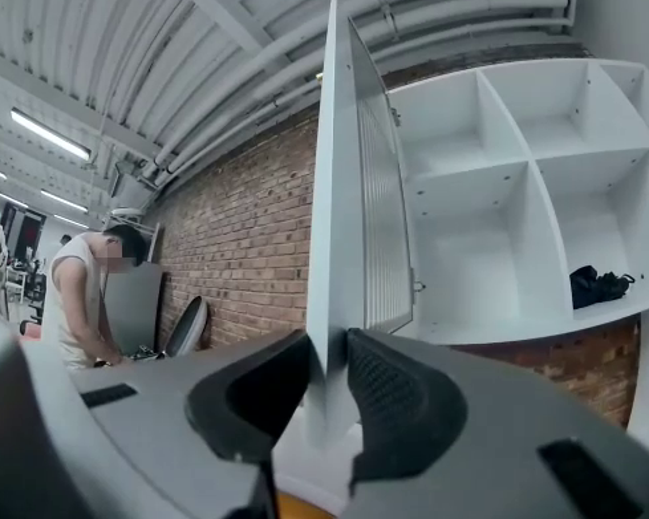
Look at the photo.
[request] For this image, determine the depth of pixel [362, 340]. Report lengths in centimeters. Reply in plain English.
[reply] Seen from the camera, pixel [362, 340] lies at a depth of 9.8 centimeters.
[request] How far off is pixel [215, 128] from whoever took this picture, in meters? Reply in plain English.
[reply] Pixel [215, 128] appears at a camera distance of 1.193 meters.
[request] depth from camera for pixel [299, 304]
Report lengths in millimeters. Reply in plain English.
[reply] From the lens, pixel [299, 304] is about 836 millimeters away.
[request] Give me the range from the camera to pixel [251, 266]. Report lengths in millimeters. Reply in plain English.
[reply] Pixel [251, 266] has a depth from the camera of 1028 millimeters.
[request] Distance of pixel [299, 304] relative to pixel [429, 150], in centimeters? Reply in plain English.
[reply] Pixel [299, 304] lies at a distance from pixel [429, 150] of about 77.1 centimeters.
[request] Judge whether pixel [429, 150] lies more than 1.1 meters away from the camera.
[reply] No
